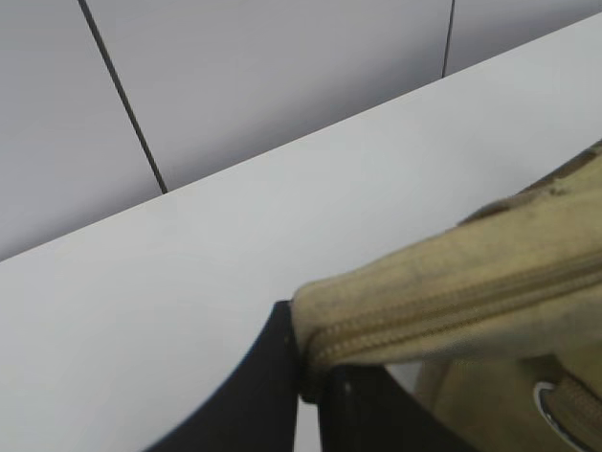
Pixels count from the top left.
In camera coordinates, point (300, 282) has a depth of 364 millimetres.
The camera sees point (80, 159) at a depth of 400 millimetres.
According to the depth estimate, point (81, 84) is 360 millimetres from the camera.
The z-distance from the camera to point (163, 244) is 403 millimetres.
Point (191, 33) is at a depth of 383 millimetres.
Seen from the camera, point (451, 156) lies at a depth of 433 millimetres.
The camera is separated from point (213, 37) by 395 millimetres.
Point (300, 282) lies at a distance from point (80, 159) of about 214 millimetres.
